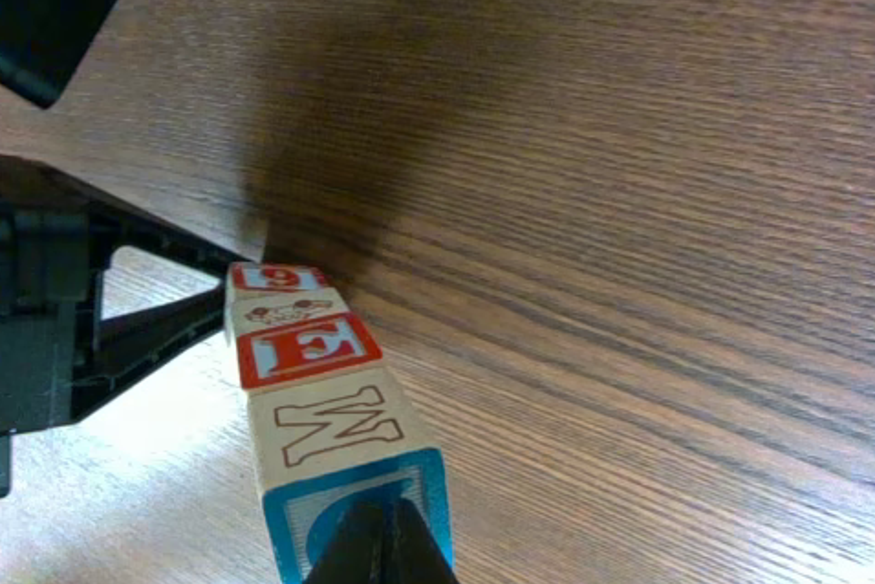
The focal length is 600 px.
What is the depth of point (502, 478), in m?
0.19
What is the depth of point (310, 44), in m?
0.19
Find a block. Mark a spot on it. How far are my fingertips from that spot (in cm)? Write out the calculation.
Where the fingertips would meet: at (376, 527), depth ≈ 9.5 cm
Block: at (348, 451), depth ≈ 9.5 cm
Ahead = object depth − fingertip depth = 9.5 − 9.5 = 0.0 cm
Right of the fingertips ≈ -0.4 cm
Down from the fingertips ≈ -1.2 cm
Straight-line distance = √(ahead² + right² + down²) = √(0.0² + (-0.4)² + (-1.2)²) = 1.3 cm
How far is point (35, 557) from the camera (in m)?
0.35
